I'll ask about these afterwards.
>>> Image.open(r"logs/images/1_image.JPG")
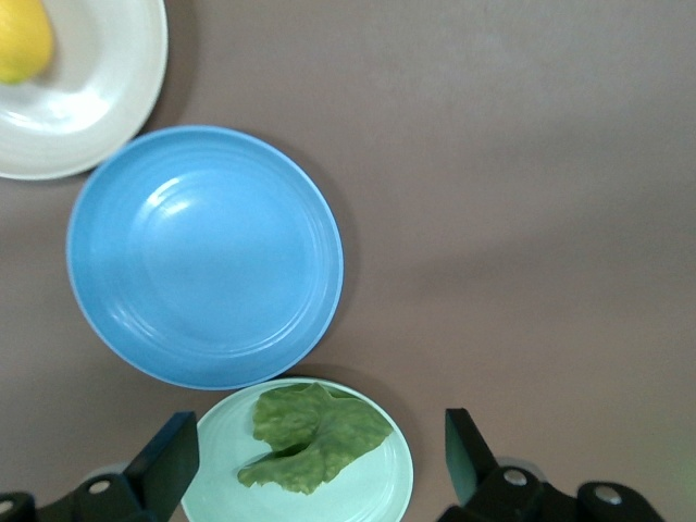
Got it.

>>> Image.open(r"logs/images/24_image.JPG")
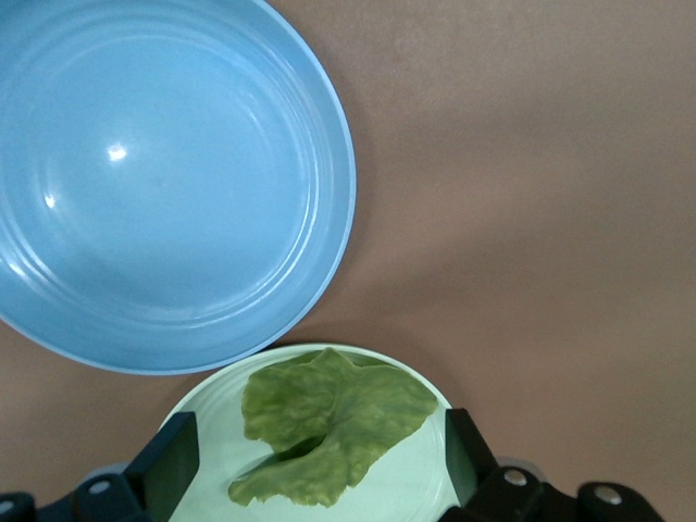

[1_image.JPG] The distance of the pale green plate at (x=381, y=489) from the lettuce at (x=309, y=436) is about 8.4 cm.
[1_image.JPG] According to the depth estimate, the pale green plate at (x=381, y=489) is 37.6 cm from the camera.
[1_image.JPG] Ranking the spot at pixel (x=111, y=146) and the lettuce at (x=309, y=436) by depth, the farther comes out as the lettuce at (x=309, y=436).
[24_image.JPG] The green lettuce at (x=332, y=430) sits 25.8 cm from the camera.
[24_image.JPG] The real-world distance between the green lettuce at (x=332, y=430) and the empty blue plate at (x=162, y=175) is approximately 17.7 cm.
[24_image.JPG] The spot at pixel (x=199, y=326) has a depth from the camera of 23.7 cm.
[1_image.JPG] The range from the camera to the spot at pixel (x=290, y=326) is 33.7 cm.
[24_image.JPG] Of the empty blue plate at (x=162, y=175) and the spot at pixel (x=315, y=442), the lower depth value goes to the empty blue plate at (x=162, y=175).
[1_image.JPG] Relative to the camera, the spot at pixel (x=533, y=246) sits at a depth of 34.0 cm.
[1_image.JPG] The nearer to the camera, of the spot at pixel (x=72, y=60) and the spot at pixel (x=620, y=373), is the spot at pixel (x=72, y=60).
